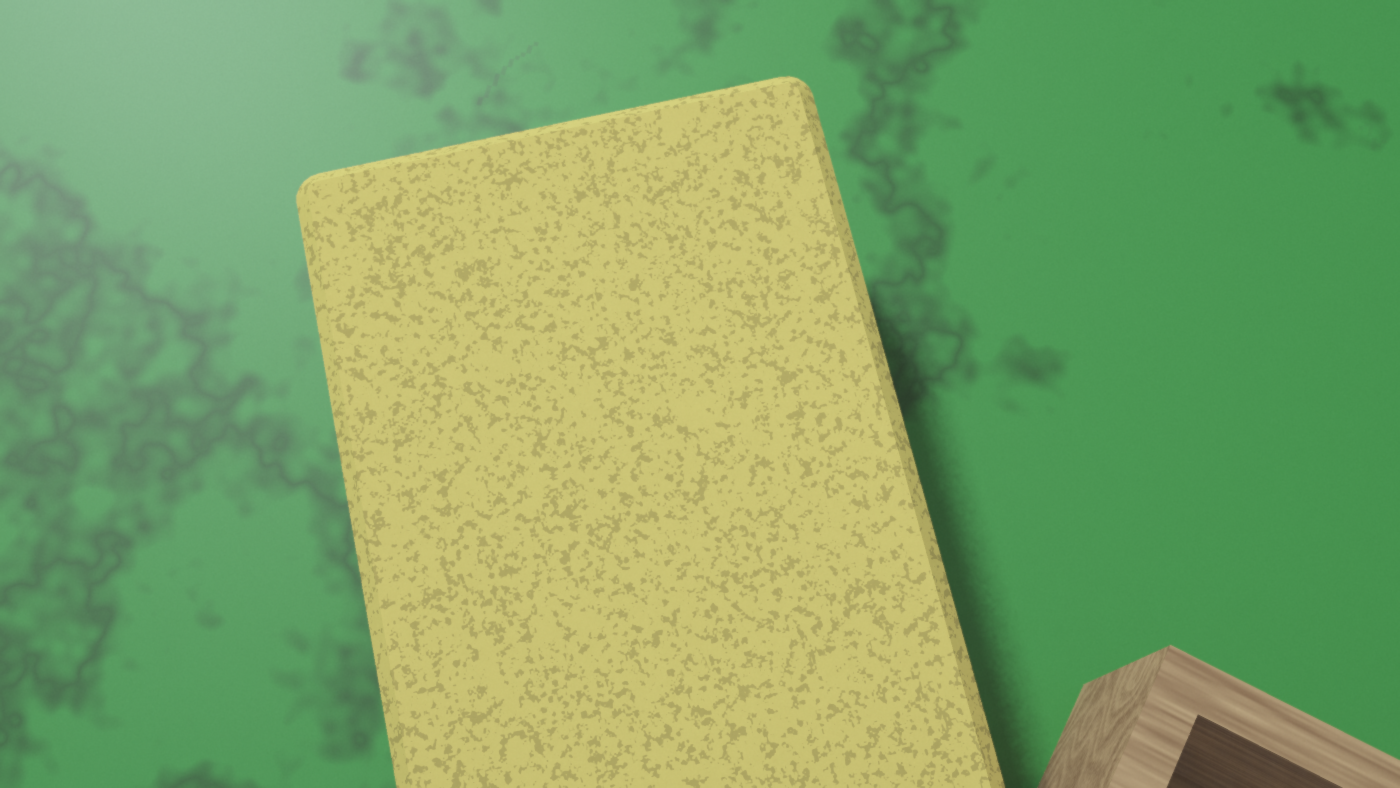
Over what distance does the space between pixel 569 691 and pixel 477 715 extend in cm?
1.1

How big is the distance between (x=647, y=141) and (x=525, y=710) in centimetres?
7.5

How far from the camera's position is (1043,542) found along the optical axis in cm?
23.2

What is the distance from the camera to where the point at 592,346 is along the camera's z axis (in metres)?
0.20

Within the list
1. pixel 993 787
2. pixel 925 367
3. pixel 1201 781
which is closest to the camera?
pixel 993 787

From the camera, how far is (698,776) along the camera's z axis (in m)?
0.18

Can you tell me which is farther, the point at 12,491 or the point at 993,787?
the point at 12,491

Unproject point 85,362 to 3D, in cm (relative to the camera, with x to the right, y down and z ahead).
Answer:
(-9.4, -0.5, 24.0)

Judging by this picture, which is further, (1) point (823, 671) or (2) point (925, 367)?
(2) point (925, 367)

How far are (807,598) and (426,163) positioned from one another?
0.07 metres

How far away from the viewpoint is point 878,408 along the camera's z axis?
0.20m

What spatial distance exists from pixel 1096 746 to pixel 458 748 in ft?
0.26

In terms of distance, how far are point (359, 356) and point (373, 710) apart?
57 millimetres

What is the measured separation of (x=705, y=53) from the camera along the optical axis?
0.836 feet

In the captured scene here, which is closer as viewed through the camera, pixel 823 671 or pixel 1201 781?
pixel 823 671

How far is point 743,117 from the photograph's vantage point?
209 mm

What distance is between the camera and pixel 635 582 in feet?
0.63

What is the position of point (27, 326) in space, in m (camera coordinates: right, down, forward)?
(-0.103, -0.010, 0.242)

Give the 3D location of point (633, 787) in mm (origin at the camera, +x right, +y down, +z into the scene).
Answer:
(-8, 46, 184)

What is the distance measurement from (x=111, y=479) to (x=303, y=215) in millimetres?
58

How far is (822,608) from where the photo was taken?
0.624 ft

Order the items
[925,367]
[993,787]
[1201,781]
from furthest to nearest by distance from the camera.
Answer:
1. [925,367]
2. [1201,781]
3. [993,787]

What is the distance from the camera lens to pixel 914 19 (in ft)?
0.84
